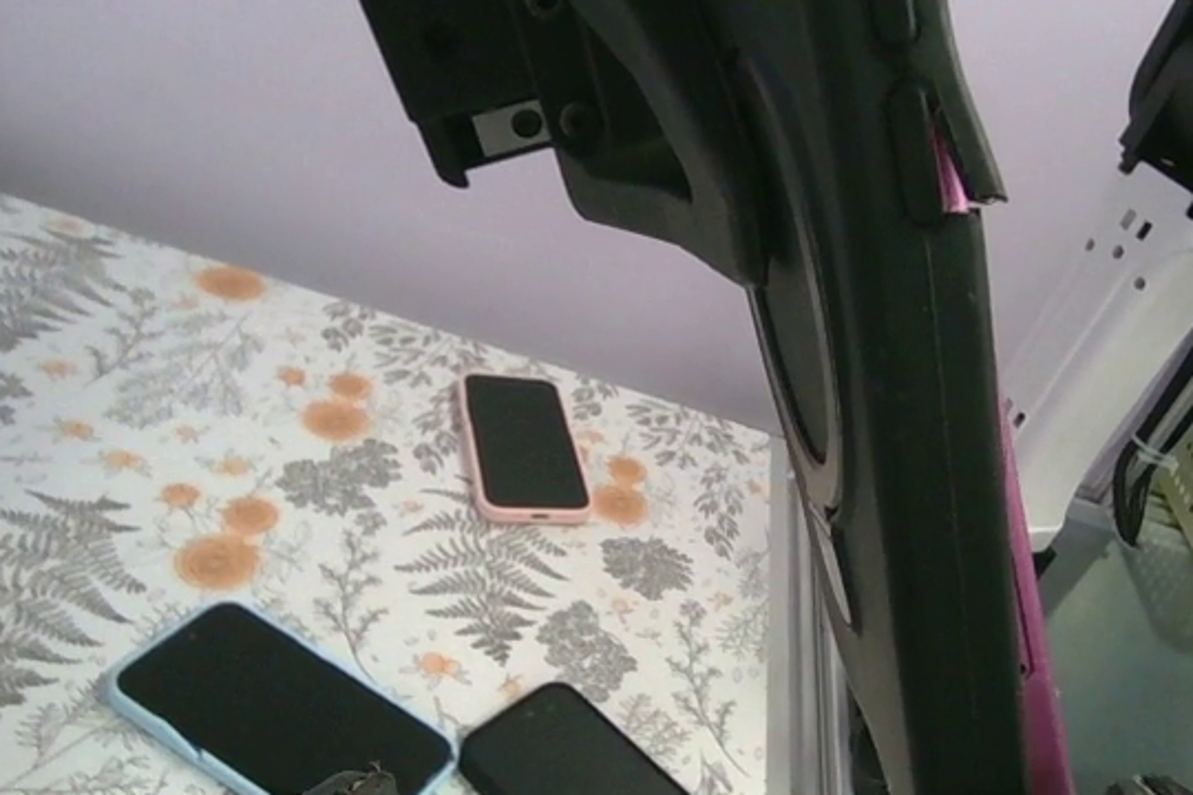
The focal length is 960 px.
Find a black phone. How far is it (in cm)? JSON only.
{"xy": [522, 449], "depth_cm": 65.9}
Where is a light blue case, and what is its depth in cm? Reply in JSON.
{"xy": [124, 705], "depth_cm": 42.7}
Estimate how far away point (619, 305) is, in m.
0.804
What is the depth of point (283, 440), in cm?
60.1
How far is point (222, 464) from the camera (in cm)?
56.8
